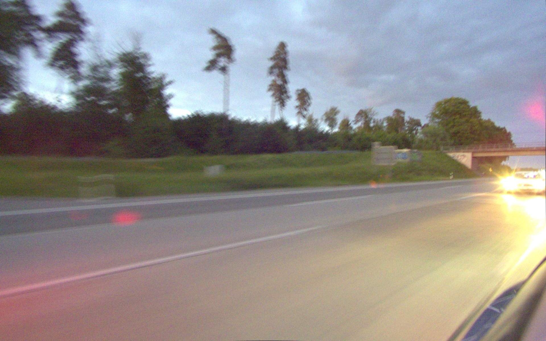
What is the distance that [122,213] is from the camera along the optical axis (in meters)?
9.31

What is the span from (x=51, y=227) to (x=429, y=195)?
687 inches

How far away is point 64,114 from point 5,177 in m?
30.8

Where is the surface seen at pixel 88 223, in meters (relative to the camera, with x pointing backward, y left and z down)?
(-7.79, 5.01, 1.49)

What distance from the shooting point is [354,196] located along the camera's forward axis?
15.4 m

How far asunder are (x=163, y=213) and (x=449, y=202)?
1218cm

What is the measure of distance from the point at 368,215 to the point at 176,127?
55092mm

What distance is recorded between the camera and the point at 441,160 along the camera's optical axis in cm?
6409

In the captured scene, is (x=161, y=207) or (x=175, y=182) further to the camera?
(x=175, y=182)

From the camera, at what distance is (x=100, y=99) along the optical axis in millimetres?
46863

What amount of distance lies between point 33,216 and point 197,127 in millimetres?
47433

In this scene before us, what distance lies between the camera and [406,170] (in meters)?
44.5

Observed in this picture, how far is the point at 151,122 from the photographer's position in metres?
44.1

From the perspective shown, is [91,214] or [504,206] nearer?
[91,214]

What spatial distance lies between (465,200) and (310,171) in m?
17.7

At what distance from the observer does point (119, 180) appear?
58.1 feet

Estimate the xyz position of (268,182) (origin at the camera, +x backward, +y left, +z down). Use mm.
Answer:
(-23966, 119, 1205)

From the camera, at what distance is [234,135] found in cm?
6084

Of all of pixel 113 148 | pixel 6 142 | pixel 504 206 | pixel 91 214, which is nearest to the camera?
pixel 91 214

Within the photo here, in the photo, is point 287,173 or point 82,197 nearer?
point 82,197

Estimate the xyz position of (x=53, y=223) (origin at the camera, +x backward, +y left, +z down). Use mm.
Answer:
(-7741, 5917, 1483)

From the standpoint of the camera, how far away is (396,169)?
4336 centimetres

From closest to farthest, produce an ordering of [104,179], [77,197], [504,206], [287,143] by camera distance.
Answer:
[504,206] < [77,197] < [104,179] < [287,143]
